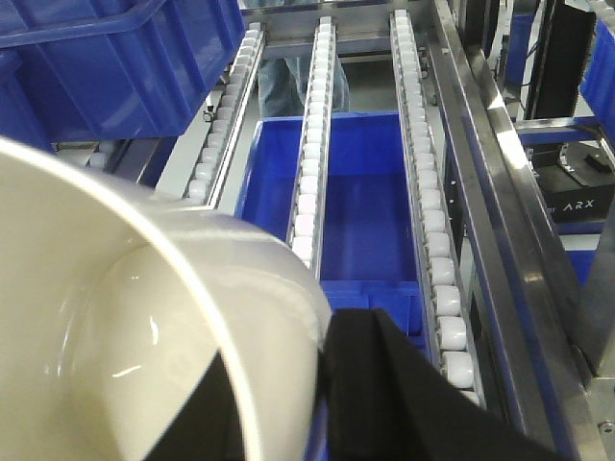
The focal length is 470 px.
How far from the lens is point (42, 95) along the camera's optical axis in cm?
62.0

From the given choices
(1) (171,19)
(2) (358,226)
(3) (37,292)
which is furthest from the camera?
(2) (358,226)

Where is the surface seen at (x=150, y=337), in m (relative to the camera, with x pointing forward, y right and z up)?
(0.159, -0.053, -0.041)

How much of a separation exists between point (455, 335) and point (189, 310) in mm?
330

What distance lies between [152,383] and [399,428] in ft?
0.342

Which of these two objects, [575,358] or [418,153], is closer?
[575,358]

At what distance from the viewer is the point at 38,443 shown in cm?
14.4

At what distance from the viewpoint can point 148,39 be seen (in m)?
0.568

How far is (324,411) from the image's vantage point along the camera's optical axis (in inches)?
3.87

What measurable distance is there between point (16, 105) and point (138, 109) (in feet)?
0.452

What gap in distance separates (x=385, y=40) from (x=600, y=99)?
425 millimetres

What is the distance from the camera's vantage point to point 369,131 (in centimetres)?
104.9

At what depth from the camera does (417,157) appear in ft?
2.029

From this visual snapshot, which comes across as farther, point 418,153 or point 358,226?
point 358,226

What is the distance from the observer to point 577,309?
0.366 meters

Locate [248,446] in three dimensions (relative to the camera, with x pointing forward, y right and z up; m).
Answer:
(0.069, -0.009, -0.034)

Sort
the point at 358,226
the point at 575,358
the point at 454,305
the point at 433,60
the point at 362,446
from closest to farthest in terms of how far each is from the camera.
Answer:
the point at 362,446 → the point at 575,358 → the point at 454,305 → the point at 433,60 → the point at 358,226

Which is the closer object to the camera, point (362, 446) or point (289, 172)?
point (362, 446)

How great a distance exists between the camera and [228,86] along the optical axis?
0.810 meters

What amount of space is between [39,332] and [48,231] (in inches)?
1.49

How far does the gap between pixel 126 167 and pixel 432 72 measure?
511mm

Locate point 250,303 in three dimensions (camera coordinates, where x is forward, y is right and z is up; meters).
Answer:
(0.084, -0.010, -0.016)

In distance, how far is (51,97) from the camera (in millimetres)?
623
